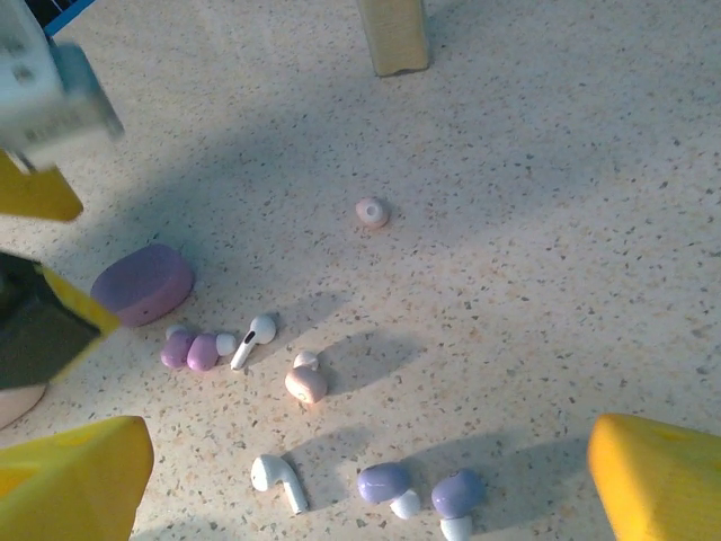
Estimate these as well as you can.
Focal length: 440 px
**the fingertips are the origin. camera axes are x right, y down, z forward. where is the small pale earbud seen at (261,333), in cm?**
(-5.5, -0.3, 14.5)

